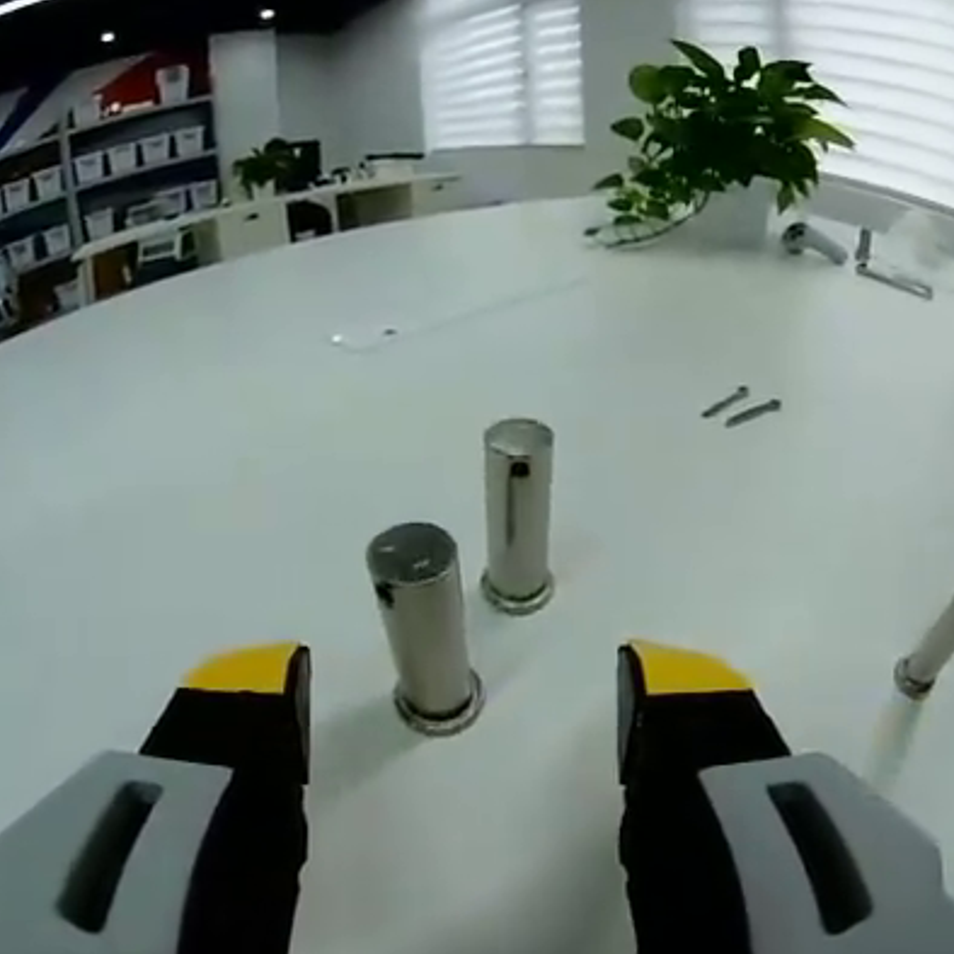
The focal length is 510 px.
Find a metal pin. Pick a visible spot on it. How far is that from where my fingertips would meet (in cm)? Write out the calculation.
Where the fingertips would meet: at (472, 667), depth ~ 11.6 cm
Metal pin: at (514, 584), depth ~ 16.3 cm
Ahead = object depth - fingertip depth = 16.3 - 11.6 = 4.7 cm
Right of the fingertips ~ 1.5 cm
Down from the fingertips ~ -0.6 cm
Total distance = sqrt(ahead**2 + right**2 + down**2) = sqrt(4.7**2 + 1.5**2 + (-0.6)**2) = 5.0 cm
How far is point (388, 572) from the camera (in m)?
0.102
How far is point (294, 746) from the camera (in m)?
0.073
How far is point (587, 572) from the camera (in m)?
0.180
